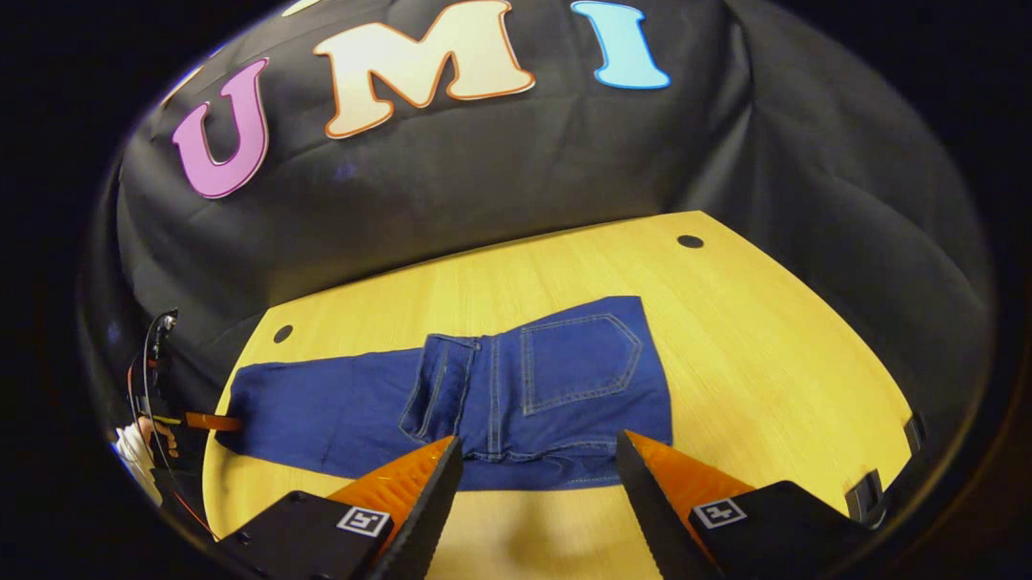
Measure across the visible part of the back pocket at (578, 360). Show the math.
True size ≈ 11.9 cm
Edge pixels: (522, 371), (640, 349)
Apparent size = √((640 - 522)² + (371 - 349)²) = 120 px
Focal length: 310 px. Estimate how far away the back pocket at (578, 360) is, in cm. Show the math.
Distance = focal length × true size / apparent size = 310 × 11.9 / 120 = 30.7 cm
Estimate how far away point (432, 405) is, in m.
0.252
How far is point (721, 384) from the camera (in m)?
0.298
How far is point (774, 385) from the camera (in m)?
0.277
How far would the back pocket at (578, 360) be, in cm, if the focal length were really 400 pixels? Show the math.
Distance = focal length × true size / apparent size = 400 × 11.9 / 120 = 39.7 cm
